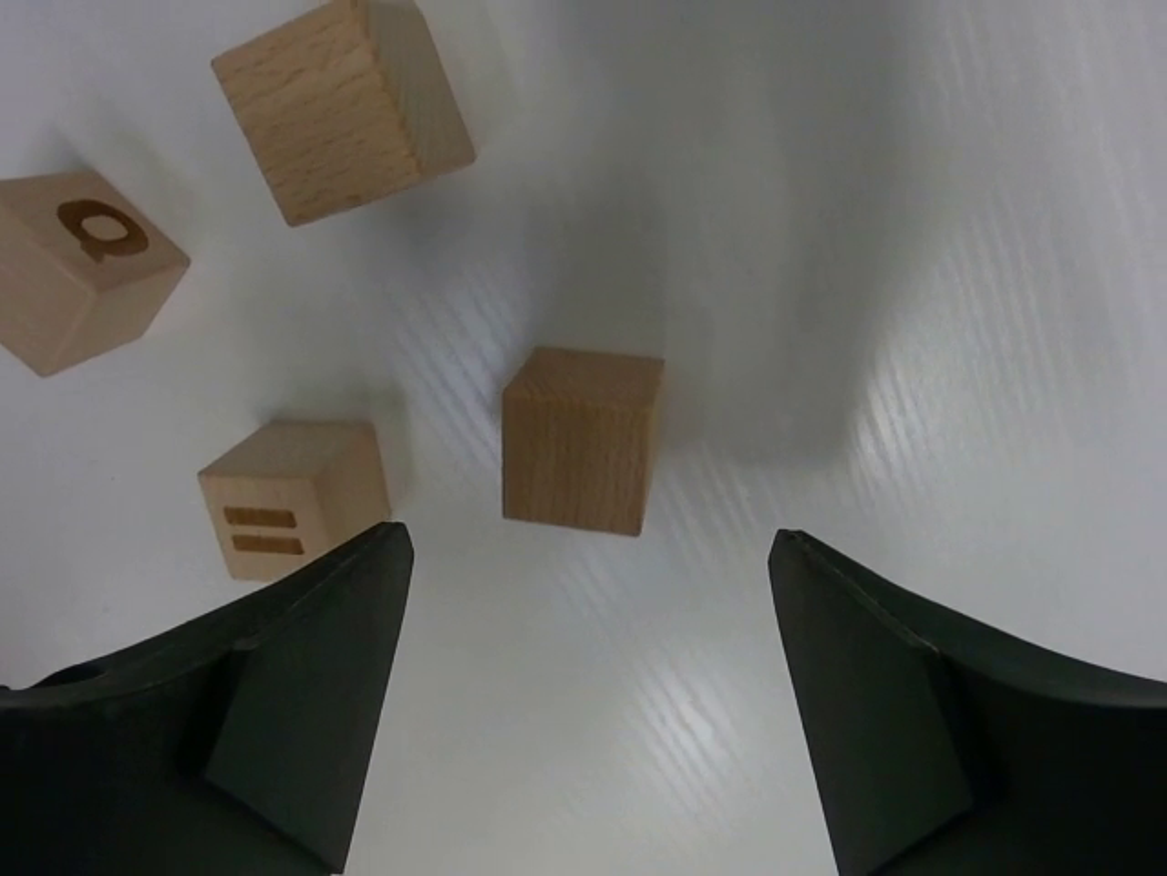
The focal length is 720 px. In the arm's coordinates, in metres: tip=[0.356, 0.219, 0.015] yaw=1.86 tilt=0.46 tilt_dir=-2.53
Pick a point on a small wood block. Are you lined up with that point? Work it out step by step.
Small wood block: at (298, 488)
Going straight down, the gripper lands at: (586, 542)
Error right in the picture: about -0.064 m
Error up in the picture: about 0.009 m
Picture right, in the arm's axes = (cos(yaw), sin(yaw)) = (cos(1.86), sin(1.86)) = (-0.285, 0.958)
Picture up, in the arm's axes = (-sin(yaw), cos(yaw)) = (-0.958, -0.285)
Move = error right * picture right + error up * picture up = -0.064 * (-0.285, 0.958) + 0.009 * (-0.958, -0.285) = (0.010, -0.064) m
Target = tip + move = (0.356, 0.219) + (0.010, -0.064) = (0.366, 0.155) m
Length of the move = sqrt(0.010^2 + (-0.064)^2) = 0.065 m
Lined up (within 0.02 m)? 0.065 >= 0.02, so no
